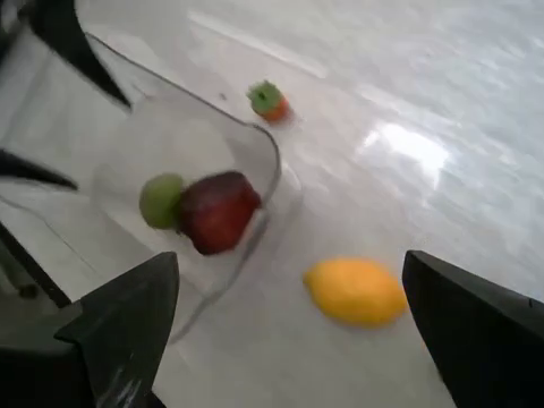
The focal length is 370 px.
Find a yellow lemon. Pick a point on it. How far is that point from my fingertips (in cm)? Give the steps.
Where the fingertips would meet: pixel (289, 267), depth ≈ 10.9 cm
Yellow lemon: pixel (357, 292), depth ≈ 27.8 cm
Forward = object depth - fingertip depth = 27.8 - 10.9 = 16.9 cm
Right of the fingertips ≈ 6.8 cm
Down from the fingertips ≈ 4.8 cm
Distance = sqrt(forward^2 + right^2 + down^2) = sqrt(16.9^2 + 6.8^2 + 4.8^2) = 18.8 cm
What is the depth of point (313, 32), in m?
0.373
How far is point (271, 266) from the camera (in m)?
0.349
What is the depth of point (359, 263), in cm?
29.3
